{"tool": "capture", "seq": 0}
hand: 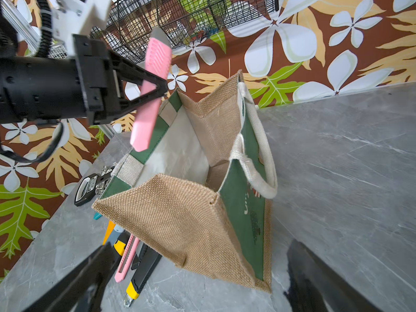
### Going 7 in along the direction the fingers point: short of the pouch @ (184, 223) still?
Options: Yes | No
No

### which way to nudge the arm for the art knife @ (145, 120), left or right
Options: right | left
left

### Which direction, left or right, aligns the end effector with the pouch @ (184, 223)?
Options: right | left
left

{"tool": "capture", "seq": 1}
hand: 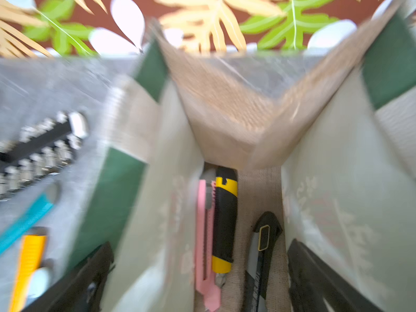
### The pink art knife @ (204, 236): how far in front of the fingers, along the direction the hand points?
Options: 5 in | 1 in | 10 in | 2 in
5 in

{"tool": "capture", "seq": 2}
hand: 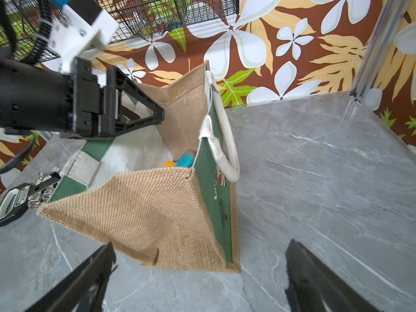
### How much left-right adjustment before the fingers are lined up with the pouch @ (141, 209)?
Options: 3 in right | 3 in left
3 in left

